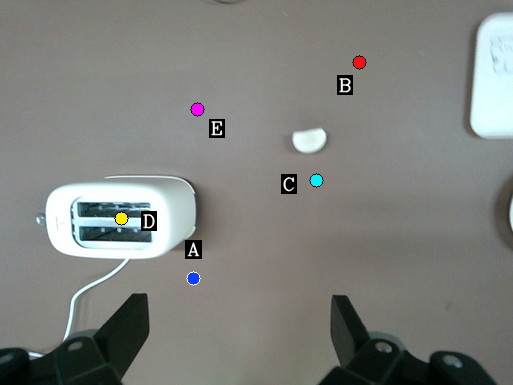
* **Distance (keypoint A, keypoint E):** 36.5 centimetres
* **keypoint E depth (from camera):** 64.5 centimetres
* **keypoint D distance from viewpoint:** 54.8 centimetres
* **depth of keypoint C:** 64.2 centimetres
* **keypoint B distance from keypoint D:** 53.8 centimetres
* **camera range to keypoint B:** 60.7 centimetres
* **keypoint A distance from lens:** 68.9 centimetres
